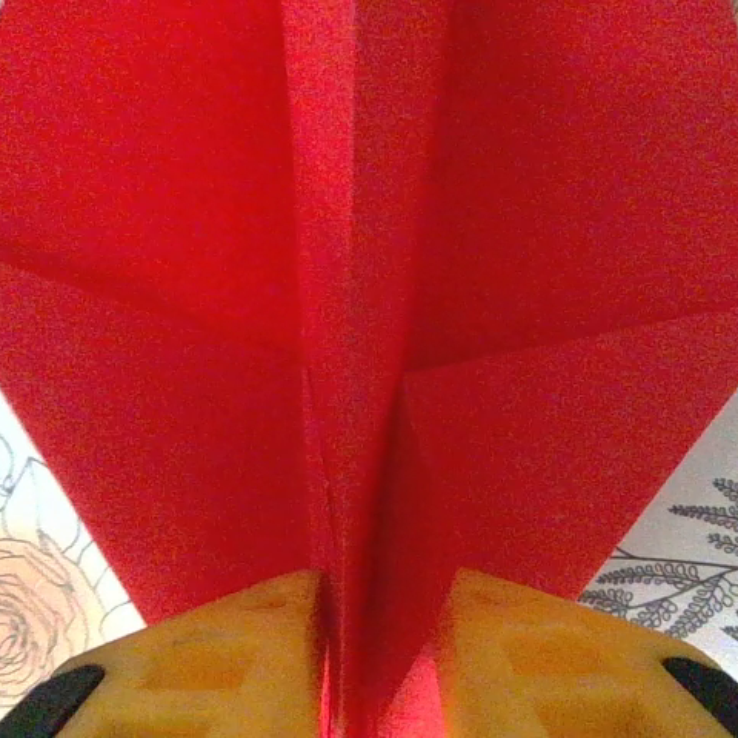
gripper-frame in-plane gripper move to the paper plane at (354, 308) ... left: 4 mm and up: 41 mm
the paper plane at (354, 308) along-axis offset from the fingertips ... 17 mm
